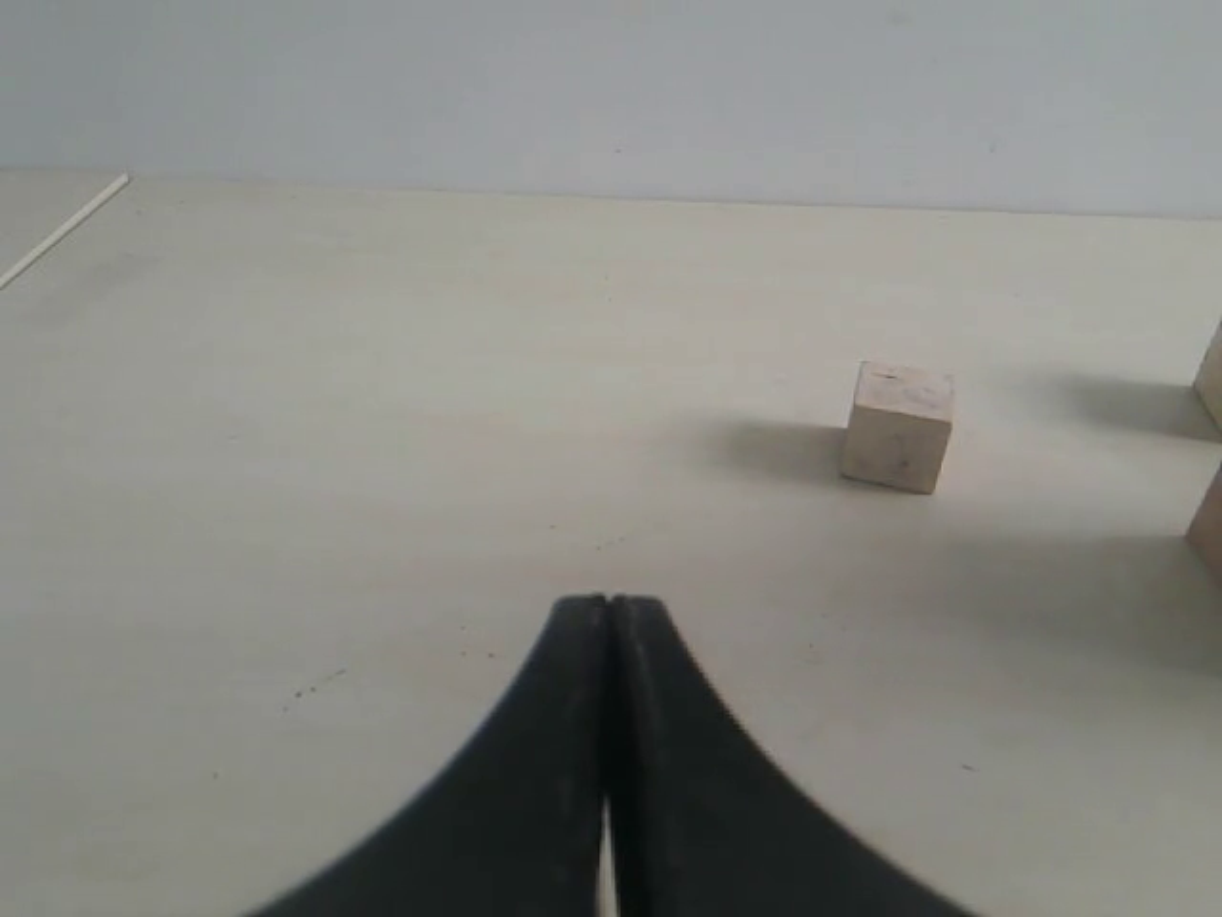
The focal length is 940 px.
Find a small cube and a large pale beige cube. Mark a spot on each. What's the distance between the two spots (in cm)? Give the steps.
Small cube: pixel (902, 419), depth ≈ 39.3 cm
Large pale beige cube: pixel (1207, 524), depth ≈ 37.9 cm
Offset across the image ≈ 12.4 cm
Depth offset = 39.3 - 37.9 = 1.4 cm
Distance = sqrt(offset across the image^2 + depth offset^2) = sqrt(12.4^2 + 1.4^2) = 12.5 cm
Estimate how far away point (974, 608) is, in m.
0.356
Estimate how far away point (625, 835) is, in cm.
9.1
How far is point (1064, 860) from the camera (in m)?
0.278
